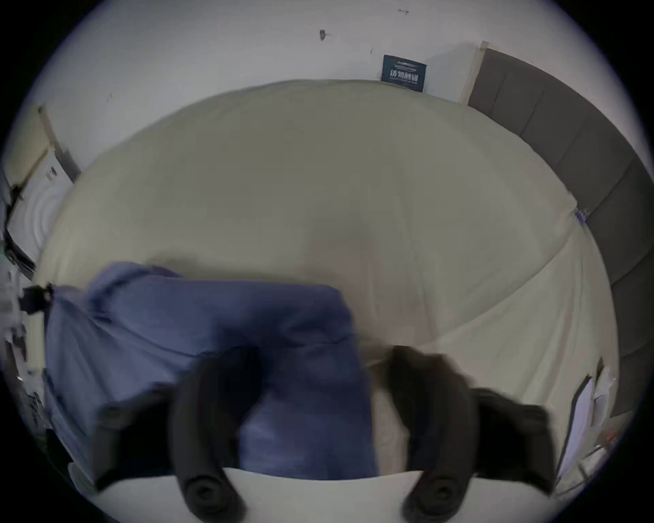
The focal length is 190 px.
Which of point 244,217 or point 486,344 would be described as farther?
point 244,217

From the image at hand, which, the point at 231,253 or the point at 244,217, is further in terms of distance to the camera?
the point at 244,217

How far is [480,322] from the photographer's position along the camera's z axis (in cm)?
12.7

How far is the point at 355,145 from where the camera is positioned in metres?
0.26

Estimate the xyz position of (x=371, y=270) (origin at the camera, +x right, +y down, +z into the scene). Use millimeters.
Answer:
(38, 7, 160)

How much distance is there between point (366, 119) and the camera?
31.6 cm

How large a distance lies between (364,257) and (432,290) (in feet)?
0.21

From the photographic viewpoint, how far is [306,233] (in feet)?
0.60

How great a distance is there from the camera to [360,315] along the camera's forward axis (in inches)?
5.93

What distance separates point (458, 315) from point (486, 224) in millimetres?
121

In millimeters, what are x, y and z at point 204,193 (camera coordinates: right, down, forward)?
(-178, -99, 236)

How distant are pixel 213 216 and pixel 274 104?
425mm

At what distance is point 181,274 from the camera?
0.17 m

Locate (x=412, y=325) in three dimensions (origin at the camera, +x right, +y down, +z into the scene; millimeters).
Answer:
(66, 49, 135)

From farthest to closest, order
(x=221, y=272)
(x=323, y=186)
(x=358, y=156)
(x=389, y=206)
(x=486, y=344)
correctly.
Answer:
(x=358, y=156)
(x=323, y=186)
(x=389, y=206)
(x=221, y=272)
(x=486, y=344)

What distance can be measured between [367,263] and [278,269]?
78 mm

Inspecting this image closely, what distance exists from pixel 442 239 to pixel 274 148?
281 millimetres

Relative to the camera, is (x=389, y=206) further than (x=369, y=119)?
No

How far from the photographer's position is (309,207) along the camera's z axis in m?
0.20

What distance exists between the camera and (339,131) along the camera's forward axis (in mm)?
288

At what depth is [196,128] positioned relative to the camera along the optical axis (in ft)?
1.21

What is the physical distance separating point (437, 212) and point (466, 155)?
177 mm

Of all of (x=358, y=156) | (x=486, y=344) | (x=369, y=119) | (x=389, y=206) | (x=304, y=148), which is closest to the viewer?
(x=486, y=344)
